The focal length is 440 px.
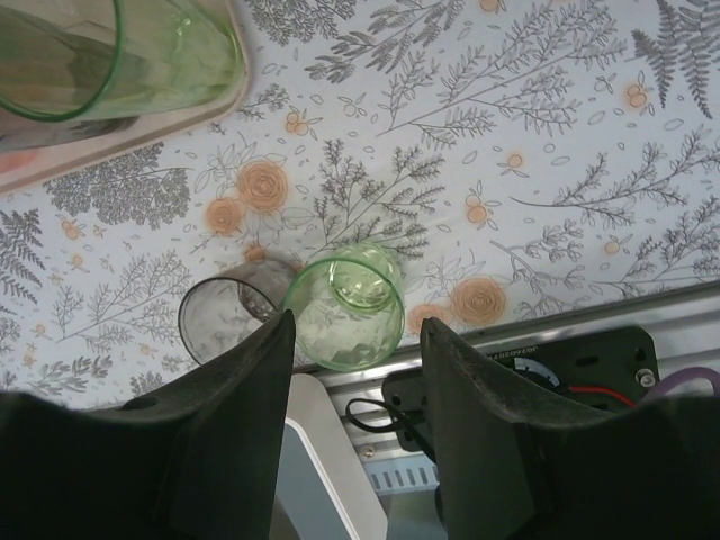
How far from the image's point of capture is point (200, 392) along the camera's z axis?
0.082 meters

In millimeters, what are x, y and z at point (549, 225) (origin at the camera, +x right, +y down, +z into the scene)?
(128, -29, 302)

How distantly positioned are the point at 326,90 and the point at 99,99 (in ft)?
0.507

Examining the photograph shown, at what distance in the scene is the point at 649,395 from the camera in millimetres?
317

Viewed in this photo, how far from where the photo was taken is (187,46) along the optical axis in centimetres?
22.7

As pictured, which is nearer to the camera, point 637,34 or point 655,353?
point 637,34

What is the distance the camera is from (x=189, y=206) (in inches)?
13.55

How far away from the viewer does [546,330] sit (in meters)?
0.325

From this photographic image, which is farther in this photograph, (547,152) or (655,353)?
(655,353)

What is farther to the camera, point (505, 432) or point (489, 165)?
point (489, 165)

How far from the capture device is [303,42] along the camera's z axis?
0.293 meters

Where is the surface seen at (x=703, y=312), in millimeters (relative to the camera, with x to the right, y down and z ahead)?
(236, 30, 302)

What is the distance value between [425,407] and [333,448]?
0.259ft

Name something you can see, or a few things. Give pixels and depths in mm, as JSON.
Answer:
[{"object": "floral-print bench", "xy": [540, 135], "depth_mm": 286}]

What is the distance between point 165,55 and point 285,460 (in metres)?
0.271

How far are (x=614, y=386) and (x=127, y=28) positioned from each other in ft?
1.192

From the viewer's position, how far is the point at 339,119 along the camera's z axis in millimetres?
305

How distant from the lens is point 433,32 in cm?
27.8
